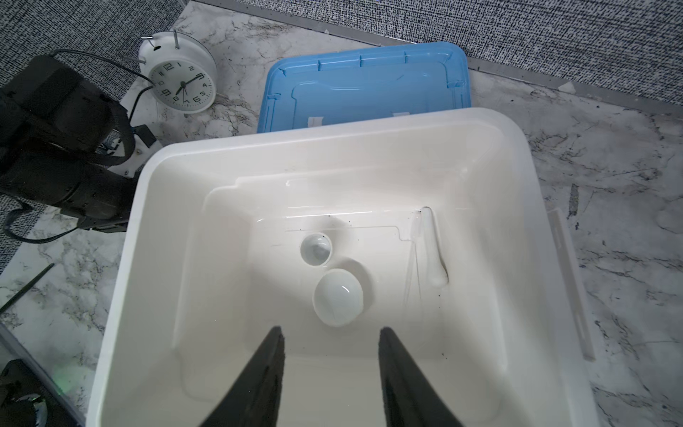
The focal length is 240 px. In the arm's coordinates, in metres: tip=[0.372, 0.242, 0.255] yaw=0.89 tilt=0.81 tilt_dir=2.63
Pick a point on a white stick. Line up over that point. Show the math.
White stick: at (437, 276)
Spot straight below the gripper: (359, 305)
Error right in the image ≈ 0.102 m
Error up in the image ≈ 0.033 m
Image right, in the arm's axes = (cos(yaw), sin(yaw)) = (cos(0.89), sin(0.89)) = (0.629, 0.777)
Image up, in the arm's axes = (-sin(yaw), cos(yaw)) = (-0.777, 0.629)
Move = error right · image right + error up · image up = 0.102 · (0.629, 0.777) + 0.033 · (-0.777, 0.629) = (0.039, 0.100) m
New position = tip + move = (0.372, 0.242) + (0.039, 0.100) = (0.411, 0.342) m
Distance to move = √(0.039² + 0.100²) = 0.107 m
Lined up before moving (within 0.02 m)? 0.107 ≥ 0.02, so no
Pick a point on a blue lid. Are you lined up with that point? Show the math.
Blue lid: at (409, 79)
Spot straight below the gripper: (359, 305)
Error right in the image ≈ 0.095 m
Error up in the image ≈ 0.326 m
Image right, in the arm's axes = (cos(yaw), sin(yaw)) = (cos(0.89), sin(0.89)) = (0.629, 0.777)
Image up, in the arm's axes = (-sin(yaw), cos(yaw)) = (-0.777, 0.629)
Move = error right · image right + error up · image up = 0.095 · (0.629, 0.777) + 0.326 · (-0.777, 0.629) = (-0.194, 0.279) m
New position = tip + move = (0.372, 0.242) + (-0.194, 0.279) = (0.178, 0.521) m
Distance to move = √((-0.194)² + 0.279²) = 0.340 m
Lined up (within 0.02 m)? 0.340 ≥ 0.02, so no
